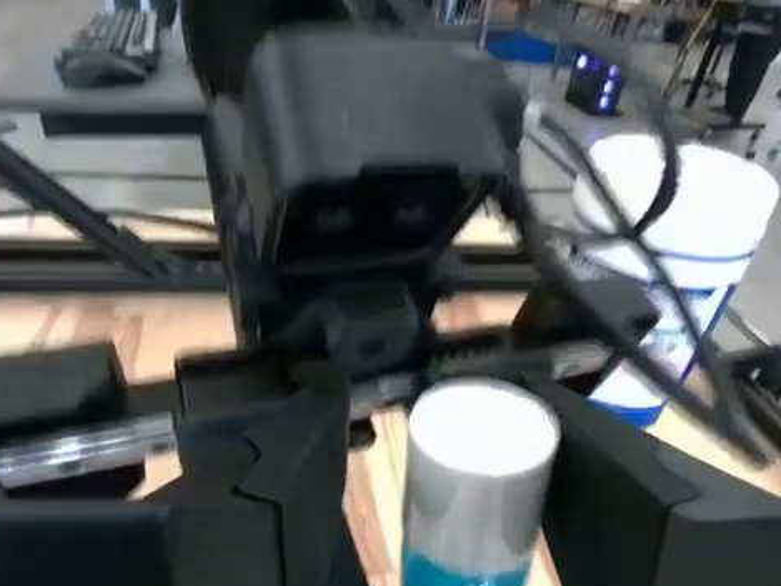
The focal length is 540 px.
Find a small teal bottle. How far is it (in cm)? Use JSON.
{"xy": [483, 428], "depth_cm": 8.0}
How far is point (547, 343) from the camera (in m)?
0.169
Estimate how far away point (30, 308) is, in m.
0.485
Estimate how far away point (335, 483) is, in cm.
8.9
